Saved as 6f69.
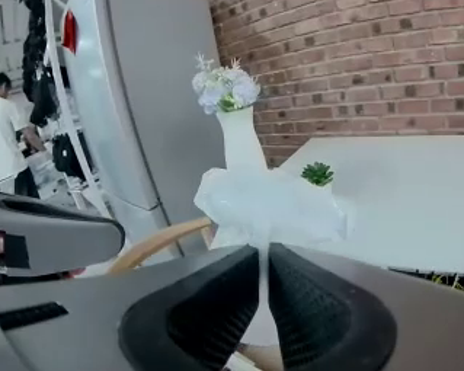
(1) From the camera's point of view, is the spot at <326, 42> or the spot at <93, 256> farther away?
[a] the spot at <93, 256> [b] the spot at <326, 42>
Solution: [b] the spot at <326, 42>
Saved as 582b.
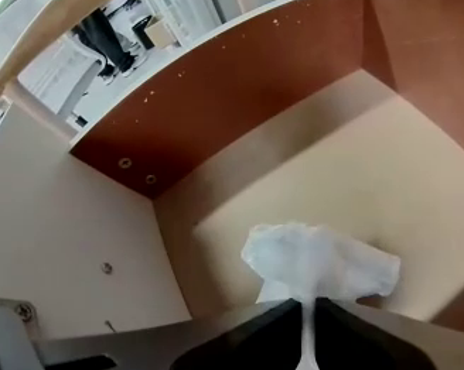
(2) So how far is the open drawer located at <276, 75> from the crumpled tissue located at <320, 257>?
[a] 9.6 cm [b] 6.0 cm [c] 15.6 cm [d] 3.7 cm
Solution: [c] 15.6 cm
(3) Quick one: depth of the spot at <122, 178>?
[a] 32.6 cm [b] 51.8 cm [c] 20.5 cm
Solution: [c] 20.5 cm
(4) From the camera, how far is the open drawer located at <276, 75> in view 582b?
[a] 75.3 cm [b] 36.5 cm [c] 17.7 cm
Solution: [c] 17.7 cm
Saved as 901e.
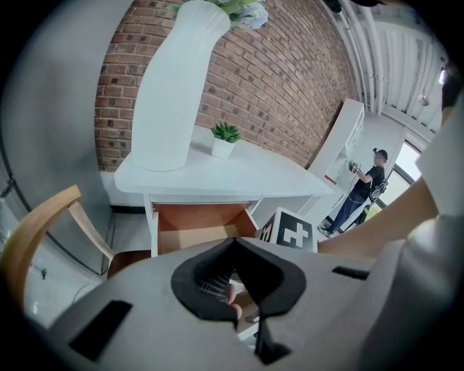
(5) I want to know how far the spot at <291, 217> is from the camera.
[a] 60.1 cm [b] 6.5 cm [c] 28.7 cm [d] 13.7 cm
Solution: [d] 13.7 cm
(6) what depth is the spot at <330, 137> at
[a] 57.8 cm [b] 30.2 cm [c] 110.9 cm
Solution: [c] 110.9 cm
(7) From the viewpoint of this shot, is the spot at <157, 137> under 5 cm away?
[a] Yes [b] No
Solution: [b] No
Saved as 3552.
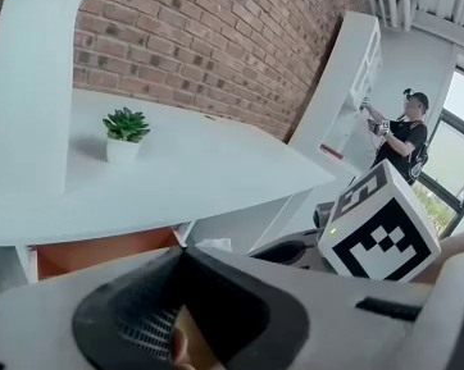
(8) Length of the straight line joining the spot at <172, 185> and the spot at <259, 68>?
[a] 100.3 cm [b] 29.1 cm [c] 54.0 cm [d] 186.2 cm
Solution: [a] 100.3 cm
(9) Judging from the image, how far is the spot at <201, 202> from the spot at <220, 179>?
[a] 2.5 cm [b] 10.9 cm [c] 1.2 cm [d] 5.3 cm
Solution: [b] 10.9 cm
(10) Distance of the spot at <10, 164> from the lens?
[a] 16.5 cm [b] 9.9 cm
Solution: [b] 9.9 cm
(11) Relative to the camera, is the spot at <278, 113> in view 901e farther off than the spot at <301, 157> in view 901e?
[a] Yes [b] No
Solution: [b] No
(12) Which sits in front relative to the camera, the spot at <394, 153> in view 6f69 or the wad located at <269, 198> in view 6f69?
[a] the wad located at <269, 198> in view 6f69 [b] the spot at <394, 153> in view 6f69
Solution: [a] the wad located at <269, 198> in view 6f69
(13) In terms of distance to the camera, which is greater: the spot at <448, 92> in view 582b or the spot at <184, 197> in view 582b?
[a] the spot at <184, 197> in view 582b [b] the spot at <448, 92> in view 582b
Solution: [a] the spot at <184, 197> in view 582b
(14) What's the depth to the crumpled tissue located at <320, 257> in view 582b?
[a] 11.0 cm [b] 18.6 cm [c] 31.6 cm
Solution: [a] 11.0 cm
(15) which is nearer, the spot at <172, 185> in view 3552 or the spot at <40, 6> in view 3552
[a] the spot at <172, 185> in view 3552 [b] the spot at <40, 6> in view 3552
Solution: [b] the spot at <40, 6> in view 3552
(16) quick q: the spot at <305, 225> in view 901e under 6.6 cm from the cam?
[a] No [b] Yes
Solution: [a] No
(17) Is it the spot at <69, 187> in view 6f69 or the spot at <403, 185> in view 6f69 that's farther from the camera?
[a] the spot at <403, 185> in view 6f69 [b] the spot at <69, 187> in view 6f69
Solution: [b] the spot at <69, 187> in view 6f69
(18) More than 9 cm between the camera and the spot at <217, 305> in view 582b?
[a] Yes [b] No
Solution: [a] Yes
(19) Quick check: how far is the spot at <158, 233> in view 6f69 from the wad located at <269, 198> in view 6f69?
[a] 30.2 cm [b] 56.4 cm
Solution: [b] 56.4 cm
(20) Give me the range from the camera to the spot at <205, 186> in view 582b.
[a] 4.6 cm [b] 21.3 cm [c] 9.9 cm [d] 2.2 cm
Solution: [b] 21.3 cm
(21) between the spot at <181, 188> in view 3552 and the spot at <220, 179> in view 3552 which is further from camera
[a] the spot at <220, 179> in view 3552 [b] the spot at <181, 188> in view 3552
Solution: [a] the spot at <220, 179> in view 3552
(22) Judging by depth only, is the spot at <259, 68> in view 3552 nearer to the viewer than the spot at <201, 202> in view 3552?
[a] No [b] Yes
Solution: [a] No
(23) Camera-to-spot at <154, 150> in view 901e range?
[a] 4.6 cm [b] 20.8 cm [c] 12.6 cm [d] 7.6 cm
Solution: [c] 12.6 cm
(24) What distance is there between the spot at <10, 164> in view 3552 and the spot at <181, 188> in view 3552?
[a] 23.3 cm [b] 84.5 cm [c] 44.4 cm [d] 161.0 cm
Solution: [a] 23.3 cm
